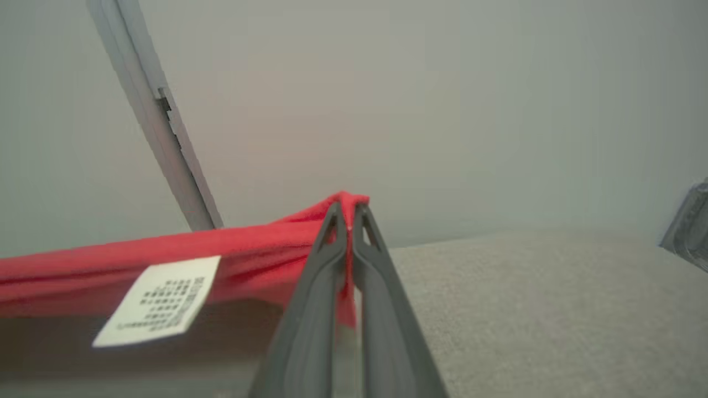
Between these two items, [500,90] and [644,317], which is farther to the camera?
[500,90]

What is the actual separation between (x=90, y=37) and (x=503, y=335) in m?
0.584

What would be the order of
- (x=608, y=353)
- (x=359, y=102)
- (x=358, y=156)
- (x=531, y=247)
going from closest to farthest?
(x=608, y=353) → (x=531, y=247) → (x=359, y=102) → (x=358, y=156)

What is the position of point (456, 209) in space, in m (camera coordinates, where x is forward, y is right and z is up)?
(0.526, 0.202, -0.027)

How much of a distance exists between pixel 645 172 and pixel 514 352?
1.978 feet

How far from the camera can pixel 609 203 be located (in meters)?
0.533

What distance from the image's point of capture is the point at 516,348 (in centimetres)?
16.3

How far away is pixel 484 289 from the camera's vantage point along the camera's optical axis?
209 millimetres

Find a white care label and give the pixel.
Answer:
(161, 300)

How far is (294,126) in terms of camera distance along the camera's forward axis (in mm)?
433

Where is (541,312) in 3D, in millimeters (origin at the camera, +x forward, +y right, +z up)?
(186, 133, -82)

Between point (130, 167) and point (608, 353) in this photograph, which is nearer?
point (608, 353)

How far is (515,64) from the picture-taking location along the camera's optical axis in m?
0.405

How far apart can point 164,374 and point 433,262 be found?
0.218 meters

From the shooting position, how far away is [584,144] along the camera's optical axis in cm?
47.1

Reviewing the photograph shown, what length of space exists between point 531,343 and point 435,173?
0.348 meters

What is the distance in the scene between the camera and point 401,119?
0.436m

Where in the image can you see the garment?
[166,256]

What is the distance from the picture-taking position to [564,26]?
1.253ft
